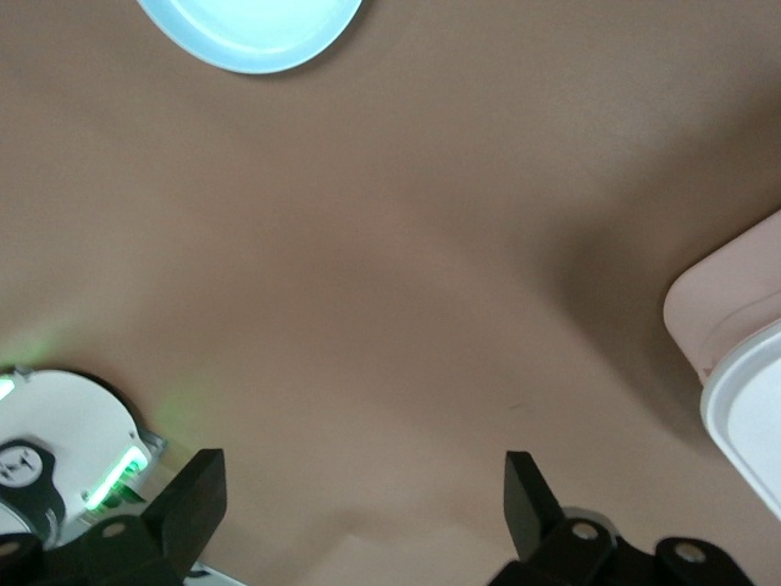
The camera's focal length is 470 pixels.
| the light blue plate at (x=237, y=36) L/R of the jaws | left |
| remaining gripper advance to the light blue plate (cm) | 21 |
